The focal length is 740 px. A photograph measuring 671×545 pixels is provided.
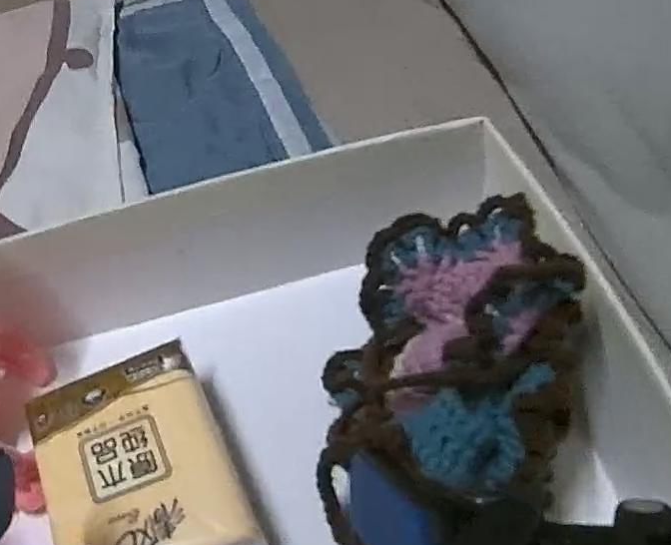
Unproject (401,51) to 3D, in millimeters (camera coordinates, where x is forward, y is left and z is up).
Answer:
(392, -39, 119)

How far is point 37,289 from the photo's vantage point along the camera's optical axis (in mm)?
239

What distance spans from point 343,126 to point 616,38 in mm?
137

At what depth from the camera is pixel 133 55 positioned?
372 mm

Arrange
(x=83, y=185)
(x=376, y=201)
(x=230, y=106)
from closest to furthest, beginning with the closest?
(x=376, y=201)
(x=83, y=185)
(x=230, y=106)

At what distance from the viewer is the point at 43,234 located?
228mm

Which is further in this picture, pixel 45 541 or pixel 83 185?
pixel 83 185

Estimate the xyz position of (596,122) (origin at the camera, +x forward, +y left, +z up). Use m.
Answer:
(0.280, -0.106, 0.058)

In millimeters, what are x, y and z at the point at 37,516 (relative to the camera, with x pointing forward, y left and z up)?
(210, 91, -77)

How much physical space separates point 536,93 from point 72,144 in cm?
21.0

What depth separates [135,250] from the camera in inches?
9.56

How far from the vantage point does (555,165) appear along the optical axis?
0.31 meters

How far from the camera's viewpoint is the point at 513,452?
169 millimetres

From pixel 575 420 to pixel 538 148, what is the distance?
0.497 ft

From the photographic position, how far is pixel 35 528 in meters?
0.21

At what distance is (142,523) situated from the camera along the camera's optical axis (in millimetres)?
181

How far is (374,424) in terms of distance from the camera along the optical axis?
7.06 inches

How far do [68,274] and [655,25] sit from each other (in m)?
0.23

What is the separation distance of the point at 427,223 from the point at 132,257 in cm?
10.4

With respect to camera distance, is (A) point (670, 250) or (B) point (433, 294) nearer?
(B) point (433, 294)

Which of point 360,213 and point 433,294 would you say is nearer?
point 433,294

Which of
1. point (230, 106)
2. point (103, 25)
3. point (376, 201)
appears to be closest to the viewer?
point (376, 201)

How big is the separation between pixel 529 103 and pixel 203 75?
158mm
